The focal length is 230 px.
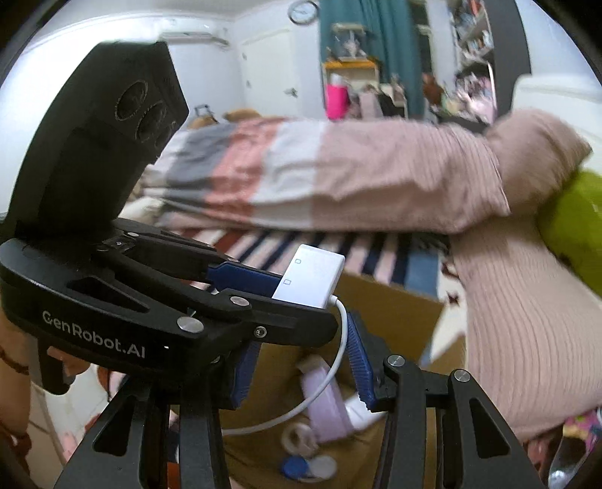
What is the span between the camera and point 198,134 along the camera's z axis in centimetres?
68.1

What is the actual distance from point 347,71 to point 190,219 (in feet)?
8.501

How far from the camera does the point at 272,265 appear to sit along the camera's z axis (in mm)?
497

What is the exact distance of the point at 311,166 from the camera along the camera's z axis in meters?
0.516

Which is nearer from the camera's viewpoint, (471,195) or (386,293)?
(386,293)

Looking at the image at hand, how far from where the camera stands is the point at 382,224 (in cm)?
46.3

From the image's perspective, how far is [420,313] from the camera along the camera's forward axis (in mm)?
173

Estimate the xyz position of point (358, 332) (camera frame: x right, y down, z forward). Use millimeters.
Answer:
(26, 33, 96)

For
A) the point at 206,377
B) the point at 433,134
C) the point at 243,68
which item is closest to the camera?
the point at 206,377

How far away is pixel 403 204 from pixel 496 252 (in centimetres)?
21.7

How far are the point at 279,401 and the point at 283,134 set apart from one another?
0.649 metres

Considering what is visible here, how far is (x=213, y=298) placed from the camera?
0.238 feet

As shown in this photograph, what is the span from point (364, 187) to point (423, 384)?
437 millimetres

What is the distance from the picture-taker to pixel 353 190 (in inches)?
18.07

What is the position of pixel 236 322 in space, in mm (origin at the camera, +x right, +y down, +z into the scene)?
(-21, 21, 71)

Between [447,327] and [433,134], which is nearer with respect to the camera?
[447,327]

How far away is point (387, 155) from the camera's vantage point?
446 mm
